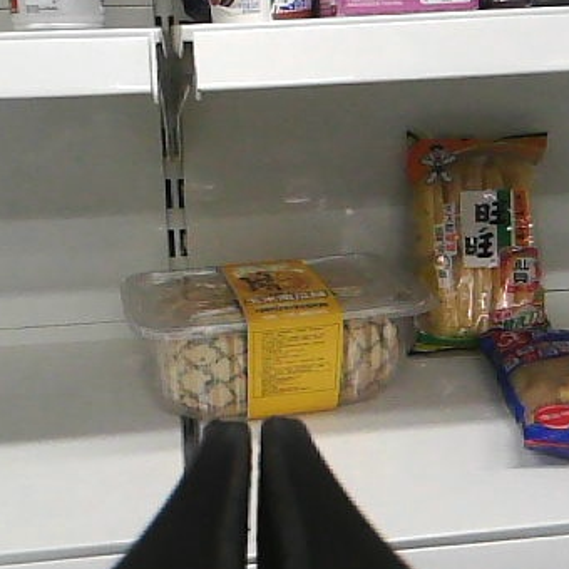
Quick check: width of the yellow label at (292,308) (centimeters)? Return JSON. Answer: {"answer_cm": 7.1}
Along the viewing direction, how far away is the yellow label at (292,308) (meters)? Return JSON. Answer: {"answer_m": 0.617}
